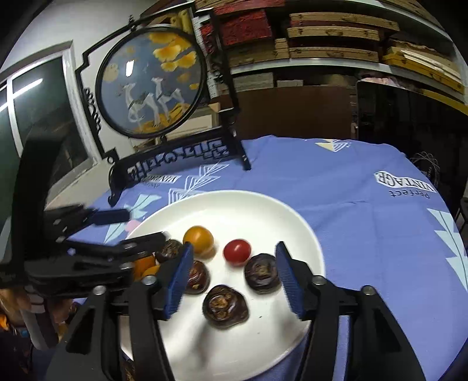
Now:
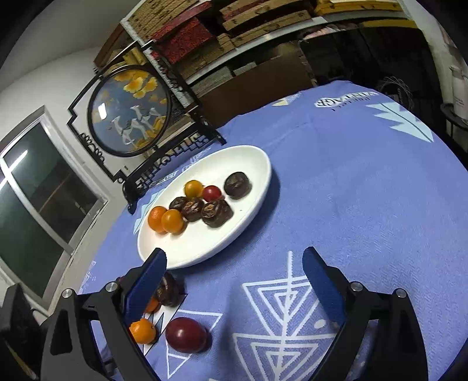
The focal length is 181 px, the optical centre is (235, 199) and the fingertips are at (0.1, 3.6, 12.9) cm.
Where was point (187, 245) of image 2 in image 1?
[175, 336]
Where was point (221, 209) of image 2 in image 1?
[237, 314]
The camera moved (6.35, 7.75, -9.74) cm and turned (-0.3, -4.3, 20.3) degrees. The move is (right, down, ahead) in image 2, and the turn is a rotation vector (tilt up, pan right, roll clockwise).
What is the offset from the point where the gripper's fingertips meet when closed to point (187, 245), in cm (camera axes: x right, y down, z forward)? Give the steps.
Same point in image 1: (175, 336)
Lens distortion: too large to triangulate
Estimated depth ≈ 24.4 cm
Right of the camera ≈ -6.7 cm
Down from the camera ≈ 6.4 cm
Offset = (right, down, depth) − fingertips = (-6.7, 6.4, 24.4) − (0.1, 3.6, 12.9) = (-6.8, 2.8, 11.5) cm
Between the fingers? no
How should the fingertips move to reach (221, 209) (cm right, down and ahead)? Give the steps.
Same point in image 1: (237, 314)
Lens distortion: too large to triangulate
Estimated depth ≈ 23.0 cm
Right of the camera = (x − centre x) × depth ÷ focal length = (221 − 235) × 23.0 ÷ 181 = -1.8 cm
Down from the camera = (y − centre y) × depth ÷ focal length = (209 − 199) × 23.0 ÷ 181 = 1.3 cm
Offset = (right, down, depth) − fingertips = (-1.8, 1.3, 23.0) − (0.1, 3.6, 12.9) = (-1.9, -2.3, 10.1) cm
Between the fingers? no
